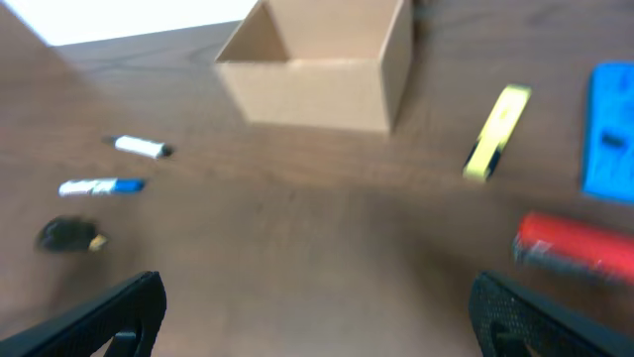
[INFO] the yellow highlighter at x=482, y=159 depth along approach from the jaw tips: 20.3 cm
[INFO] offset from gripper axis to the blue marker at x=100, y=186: 28.8 cm to the left / 11.8 cm down
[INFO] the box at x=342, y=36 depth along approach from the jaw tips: 40.3 cm
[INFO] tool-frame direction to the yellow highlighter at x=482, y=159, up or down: down
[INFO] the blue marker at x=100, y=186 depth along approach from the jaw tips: 30.9 cm
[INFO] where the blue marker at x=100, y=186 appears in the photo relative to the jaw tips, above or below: above
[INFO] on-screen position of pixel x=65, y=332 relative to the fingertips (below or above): below
